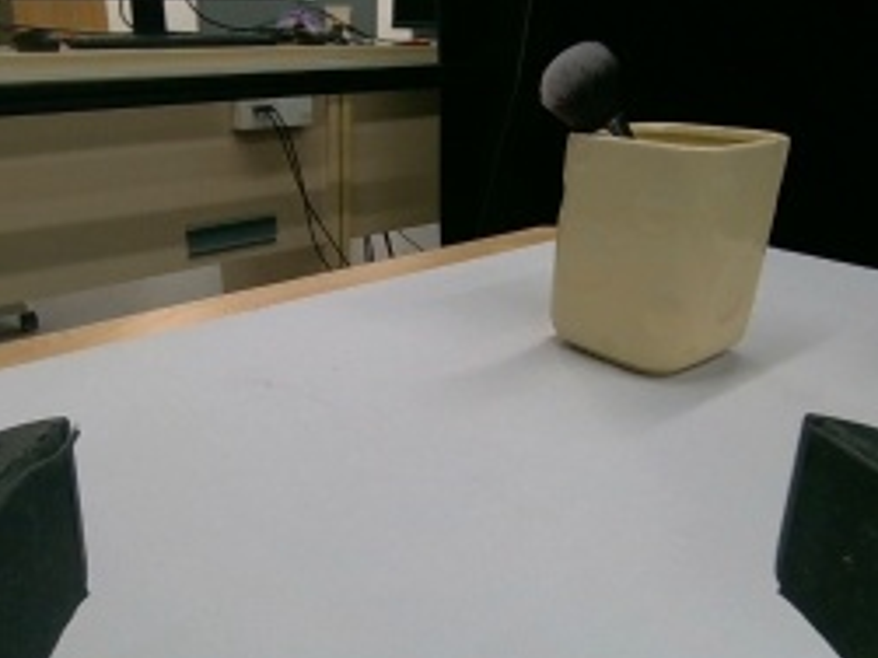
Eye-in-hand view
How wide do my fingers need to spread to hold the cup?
9.7 centimeters.
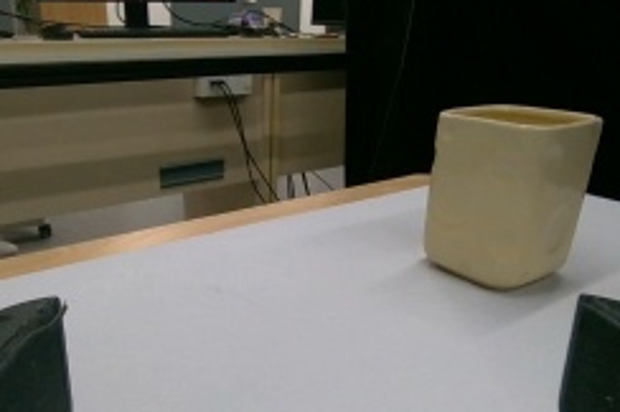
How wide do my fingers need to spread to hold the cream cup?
9.5 centimeters.
